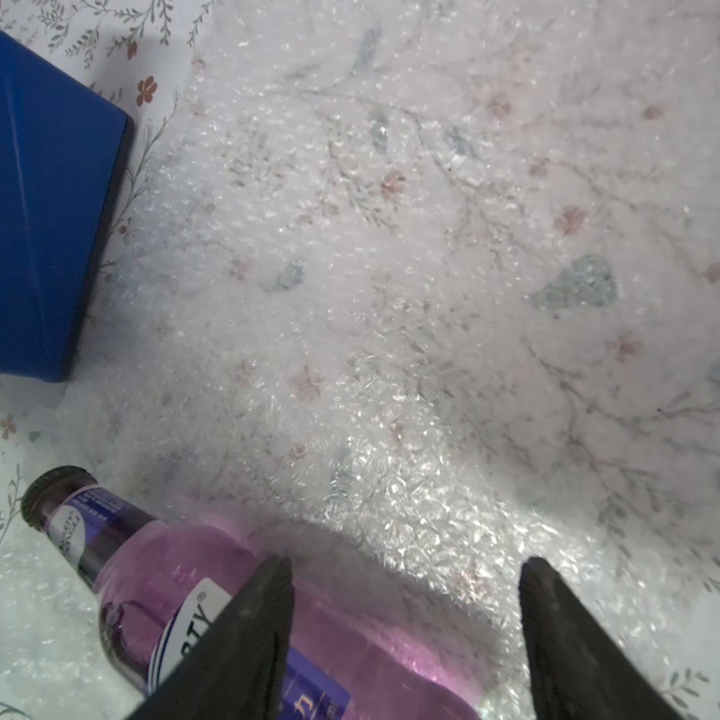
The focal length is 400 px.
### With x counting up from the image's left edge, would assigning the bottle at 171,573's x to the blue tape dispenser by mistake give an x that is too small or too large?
too large

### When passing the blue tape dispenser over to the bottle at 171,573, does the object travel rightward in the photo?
yes

